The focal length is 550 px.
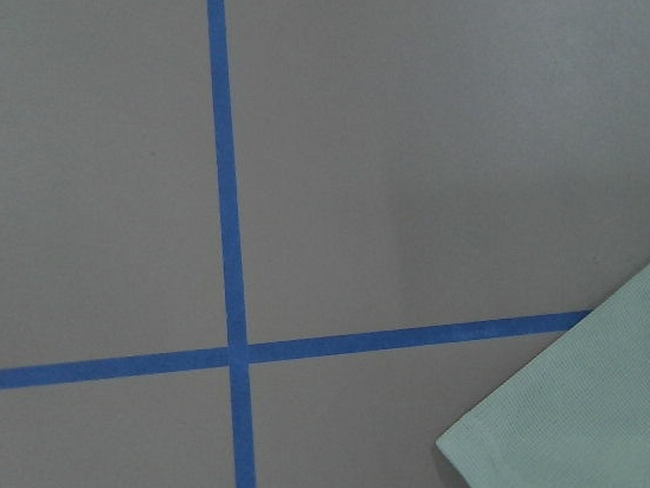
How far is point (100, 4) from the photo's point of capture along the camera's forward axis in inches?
11.73

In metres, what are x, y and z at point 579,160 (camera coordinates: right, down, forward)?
(0.142, -0.046, 0.304)

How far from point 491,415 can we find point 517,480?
33 millimetres

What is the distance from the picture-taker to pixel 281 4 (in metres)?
0.308

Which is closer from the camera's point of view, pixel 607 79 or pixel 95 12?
pixel 95 12

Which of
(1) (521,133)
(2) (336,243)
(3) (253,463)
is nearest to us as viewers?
(3) (253,463)

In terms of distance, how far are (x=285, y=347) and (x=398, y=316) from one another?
0.192 feet

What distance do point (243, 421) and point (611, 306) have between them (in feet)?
0.651

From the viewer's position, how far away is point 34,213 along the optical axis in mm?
272

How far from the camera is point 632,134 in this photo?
1.020 feet

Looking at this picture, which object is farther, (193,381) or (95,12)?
(95,12)

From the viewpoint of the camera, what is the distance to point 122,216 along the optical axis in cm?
27.5

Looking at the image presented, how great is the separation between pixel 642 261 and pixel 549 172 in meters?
0.070

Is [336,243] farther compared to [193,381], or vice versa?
[336,243]

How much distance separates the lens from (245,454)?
0.844ft

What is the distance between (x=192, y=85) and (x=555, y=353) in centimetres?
23.4

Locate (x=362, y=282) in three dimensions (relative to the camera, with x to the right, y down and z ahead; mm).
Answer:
(19, 20, 279)

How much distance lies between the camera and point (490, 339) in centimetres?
27.9

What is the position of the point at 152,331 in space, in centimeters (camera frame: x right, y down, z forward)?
(-8.3, 4.2, 26.5)

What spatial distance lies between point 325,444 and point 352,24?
0.734ft

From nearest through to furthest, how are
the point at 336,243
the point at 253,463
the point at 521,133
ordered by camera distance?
the point at 253,463 → the point at 336,243 → the point at 521,133

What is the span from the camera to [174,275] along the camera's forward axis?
271 mm

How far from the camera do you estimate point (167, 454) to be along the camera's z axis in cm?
25.4
